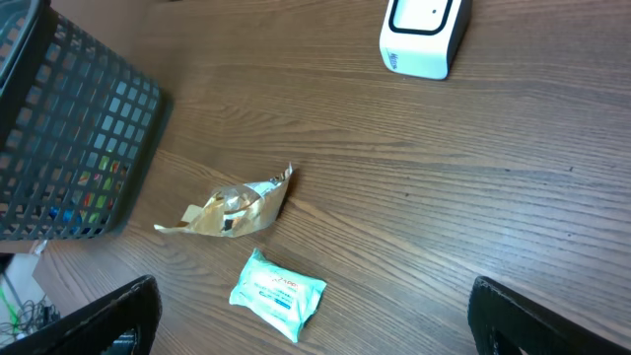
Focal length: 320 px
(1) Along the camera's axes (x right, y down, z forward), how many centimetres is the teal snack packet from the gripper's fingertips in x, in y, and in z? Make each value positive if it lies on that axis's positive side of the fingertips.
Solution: (-4.1, 12.4, 33.3)
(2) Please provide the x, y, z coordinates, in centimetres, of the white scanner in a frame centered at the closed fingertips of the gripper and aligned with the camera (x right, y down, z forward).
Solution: (13.5, -21.5, 28.1)
